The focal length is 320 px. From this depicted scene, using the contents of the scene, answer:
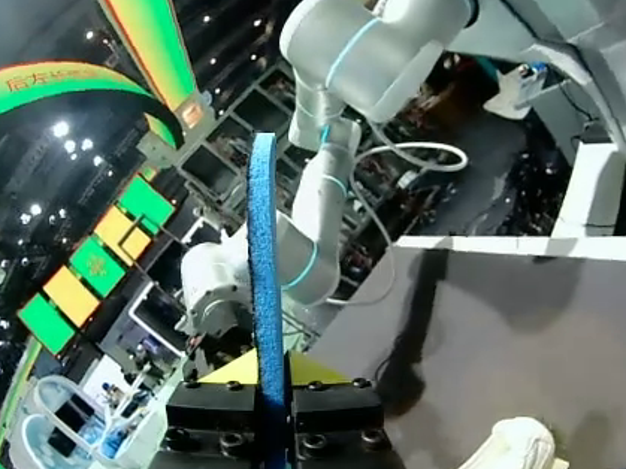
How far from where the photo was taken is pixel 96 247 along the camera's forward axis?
5.699 metres

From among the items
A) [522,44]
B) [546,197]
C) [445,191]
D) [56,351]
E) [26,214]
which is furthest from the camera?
[56,351]

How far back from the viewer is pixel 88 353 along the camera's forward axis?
5.347m

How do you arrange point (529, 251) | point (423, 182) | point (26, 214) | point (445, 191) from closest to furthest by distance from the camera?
1. point (529, 251)
2. point (445, 191)
3. point (423, 182)
4. point (26, 214)

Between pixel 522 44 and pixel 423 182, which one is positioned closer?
pixel 522 44

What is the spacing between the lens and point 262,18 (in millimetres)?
6259

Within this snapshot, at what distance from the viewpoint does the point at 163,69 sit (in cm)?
504.7

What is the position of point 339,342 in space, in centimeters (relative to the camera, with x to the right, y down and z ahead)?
(8.1, 31.3, 88.0)

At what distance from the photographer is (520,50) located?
0.379 meters

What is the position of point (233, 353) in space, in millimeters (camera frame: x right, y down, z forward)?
(-77, 118, 292)

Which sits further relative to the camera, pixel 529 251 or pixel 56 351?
pixel 56 351

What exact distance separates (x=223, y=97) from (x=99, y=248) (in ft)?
14.630

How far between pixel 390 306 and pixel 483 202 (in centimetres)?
174.6

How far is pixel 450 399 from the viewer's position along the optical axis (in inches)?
16.57

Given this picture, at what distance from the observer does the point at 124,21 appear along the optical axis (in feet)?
11.206

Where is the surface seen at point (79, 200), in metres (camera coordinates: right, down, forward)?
(-5.212, -0.776, 5.690)

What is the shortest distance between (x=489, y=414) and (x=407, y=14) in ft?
1.804

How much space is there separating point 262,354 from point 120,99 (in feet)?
20.859

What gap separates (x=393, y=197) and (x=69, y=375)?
750.2 cm

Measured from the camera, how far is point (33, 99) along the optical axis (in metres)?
2.681

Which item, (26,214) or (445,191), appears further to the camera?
(26,214)

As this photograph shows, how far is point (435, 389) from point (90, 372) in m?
7.316

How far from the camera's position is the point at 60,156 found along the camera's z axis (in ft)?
14.188
